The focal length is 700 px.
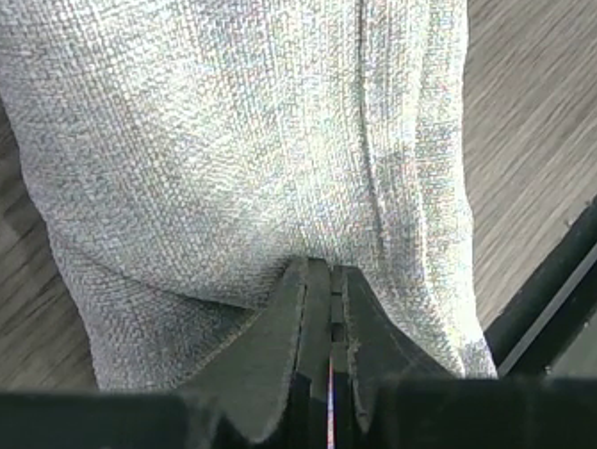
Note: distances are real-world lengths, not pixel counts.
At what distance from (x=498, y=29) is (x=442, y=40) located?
0.038m

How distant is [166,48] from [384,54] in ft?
0.143

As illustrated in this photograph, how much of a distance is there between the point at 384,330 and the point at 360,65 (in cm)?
5.5

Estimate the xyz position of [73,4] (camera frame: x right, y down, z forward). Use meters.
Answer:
(-0.032, -0.032, 0.101)

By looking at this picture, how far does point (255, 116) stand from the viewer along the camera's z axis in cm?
12.5

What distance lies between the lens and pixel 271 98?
0.412 ft

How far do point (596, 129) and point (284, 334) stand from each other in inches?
5.99

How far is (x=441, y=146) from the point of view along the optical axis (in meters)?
0.151

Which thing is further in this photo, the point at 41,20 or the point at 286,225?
the point at 286,225

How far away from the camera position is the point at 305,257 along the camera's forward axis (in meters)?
0.143

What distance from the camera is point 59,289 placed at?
12.8 centimetres

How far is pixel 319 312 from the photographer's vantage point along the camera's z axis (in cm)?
11.6

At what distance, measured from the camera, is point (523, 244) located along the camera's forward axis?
0.207 m

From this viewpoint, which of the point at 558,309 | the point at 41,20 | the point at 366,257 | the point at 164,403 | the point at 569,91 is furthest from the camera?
the point at 558,309

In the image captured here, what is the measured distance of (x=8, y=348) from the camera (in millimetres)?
126

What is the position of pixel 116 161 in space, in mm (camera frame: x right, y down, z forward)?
(-29, -10, 113)

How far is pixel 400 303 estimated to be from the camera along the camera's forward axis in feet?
0.519

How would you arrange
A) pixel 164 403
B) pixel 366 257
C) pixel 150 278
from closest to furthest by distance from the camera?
pixel 164 403
pixel 150 278
pixel 366 257

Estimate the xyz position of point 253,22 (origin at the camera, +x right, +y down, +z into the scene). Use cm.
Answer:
(-0.7, -3.4, 11.8)

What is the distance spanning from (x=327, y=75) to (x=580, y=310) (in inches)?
6.43

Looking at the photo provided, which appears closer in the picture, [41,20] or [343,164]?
[41,20]

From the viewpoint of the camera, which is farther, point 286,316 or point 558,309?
point 558,309
